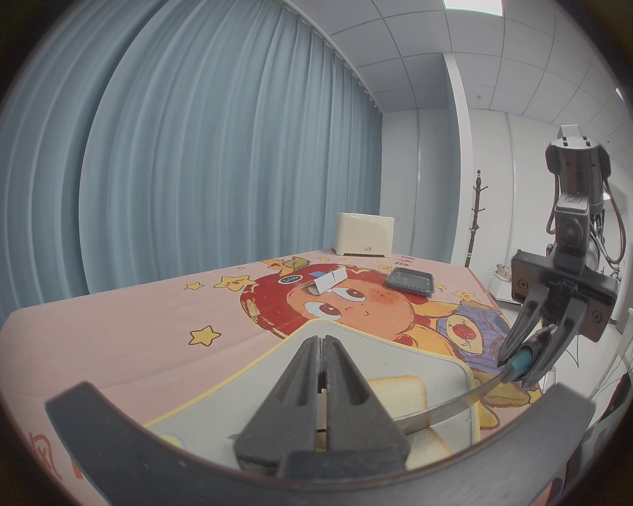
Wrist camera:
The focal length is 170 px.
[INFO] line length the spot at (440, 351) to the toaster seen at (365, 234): 0.50 metres
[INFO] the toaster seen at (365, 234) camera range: 0.62 metres
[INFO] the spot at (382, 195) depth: 2.69 metres
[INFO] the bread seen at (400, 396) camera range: 0.09 metres
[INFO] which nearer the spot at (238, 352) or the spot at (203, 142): the spot at (238, 352)
